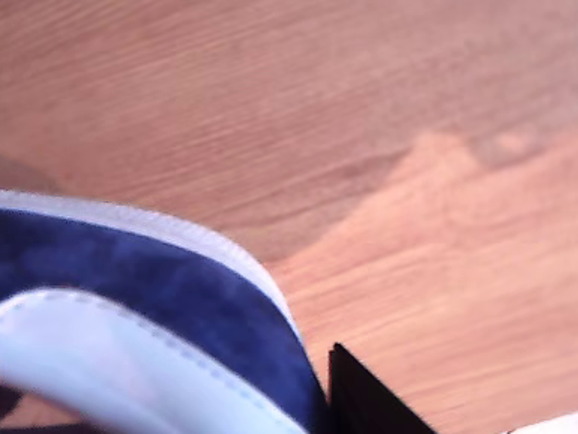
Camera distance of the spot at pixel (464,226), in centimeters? 22.9
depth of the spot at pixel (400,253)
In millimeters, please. 230
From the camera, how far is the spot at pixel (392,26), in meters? 0.208
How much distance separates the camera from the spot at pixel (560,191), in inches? 8.9
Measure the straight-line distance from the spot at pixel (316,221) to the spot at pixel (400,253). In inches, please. 1.2
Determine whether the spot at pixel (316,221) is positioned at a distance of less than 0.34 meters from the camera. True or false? True
